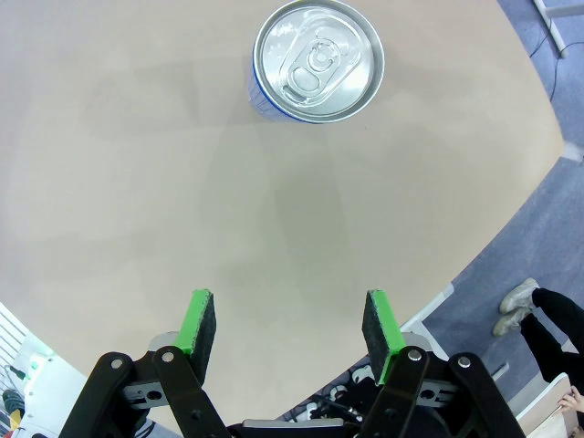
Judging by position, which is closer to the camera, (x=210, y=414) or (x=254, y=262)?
(x=210, y=414)

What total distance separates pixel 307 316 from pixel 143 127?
0.221 metres

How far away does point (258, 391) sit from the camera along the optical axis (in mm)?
327

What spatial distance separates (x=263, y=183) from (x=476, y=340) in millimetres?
1782

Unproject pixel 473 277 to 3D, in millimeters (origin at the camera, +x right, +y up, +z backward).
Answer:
(852, -247, -1393)

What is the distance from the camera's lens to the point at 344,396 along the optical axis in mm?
1313

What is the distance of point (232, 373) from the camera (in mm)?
314

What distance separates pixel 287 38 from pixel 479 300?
1.694 metres

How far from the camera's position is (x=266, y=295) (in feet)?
0.953

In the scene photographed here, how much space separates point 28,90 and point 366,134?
29.6 centimetres

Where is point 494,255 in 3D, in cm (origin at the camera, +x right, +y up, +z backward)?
(96.6, -14.5, -138.3)

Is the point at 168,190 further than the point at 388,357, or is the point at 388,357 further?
the point at 168,190

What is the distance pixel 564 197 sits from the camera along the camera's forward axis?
137.9 cm

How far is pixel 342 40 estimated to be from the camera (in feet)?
0.382

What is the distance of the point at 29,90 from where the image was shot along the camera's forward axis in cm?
19.9

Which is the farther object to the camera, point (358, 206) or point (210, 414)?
point (358, 206)

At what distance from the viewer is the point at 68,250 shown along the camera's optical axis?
248mm

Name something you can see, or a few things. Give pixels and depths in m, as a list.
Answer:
- blue can [318, 60]: 0.118 m
